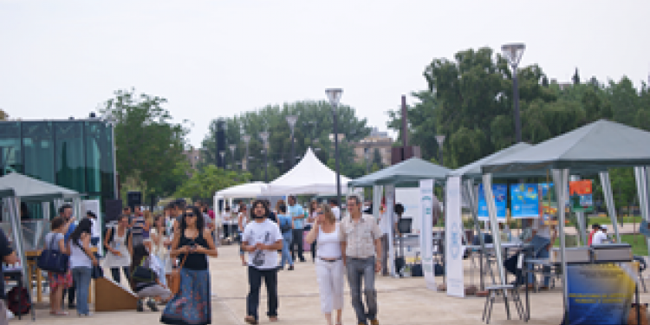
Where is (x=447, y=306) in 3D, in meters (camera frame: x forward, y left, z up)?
(11.19, -1.95, -2.29)

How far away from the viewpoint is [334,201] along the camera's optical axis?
2047cm

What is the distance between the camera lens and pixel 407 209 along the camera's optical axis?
73.6ft

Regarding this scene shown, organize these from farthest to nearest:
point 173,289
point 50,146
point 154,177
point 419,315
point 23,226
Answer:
point 154,177 → point 50,146 → point 23,226 → point 419,315 → point 173,289

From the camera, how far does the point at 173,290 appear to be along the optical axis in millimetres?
8805

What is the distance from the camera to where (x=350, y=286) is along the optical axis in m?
9.41

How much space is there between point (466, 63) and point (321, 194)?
24.1 meters

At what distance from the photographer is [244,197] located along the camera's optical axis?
34719 mm

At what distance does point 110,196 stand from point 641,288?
70.4ft

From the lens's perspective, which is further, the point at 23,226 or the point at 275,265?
the point at 23,226

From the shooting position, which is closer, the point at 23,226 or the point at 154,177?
the point at 23,226

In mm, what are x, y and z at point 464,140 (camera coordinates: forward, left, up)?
(45344, -8984, 1399)

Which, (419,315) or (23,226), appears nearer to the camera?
(419,315)

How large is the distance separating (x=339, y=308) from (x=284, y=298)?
4106mm

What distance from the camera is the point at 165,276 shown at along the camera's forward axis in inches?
514

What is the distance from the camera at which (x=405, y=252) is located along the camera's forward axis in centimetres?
1909

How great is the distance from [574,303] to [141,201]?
34533mm

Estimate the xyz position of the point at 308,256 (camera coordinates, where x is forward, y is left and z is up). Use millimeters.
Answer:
(24844, 598, -3343)

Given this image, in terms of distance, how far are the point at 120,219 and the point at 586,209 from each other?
9166 millimetres

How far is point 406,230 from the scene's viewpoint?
1655cm

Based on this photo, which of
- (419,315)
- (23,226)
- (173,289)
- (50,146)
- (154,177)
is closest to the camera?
(173,289)

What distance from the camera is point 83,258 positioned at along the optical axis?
1184cm

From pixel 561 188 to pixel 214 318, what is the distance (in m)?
5.68
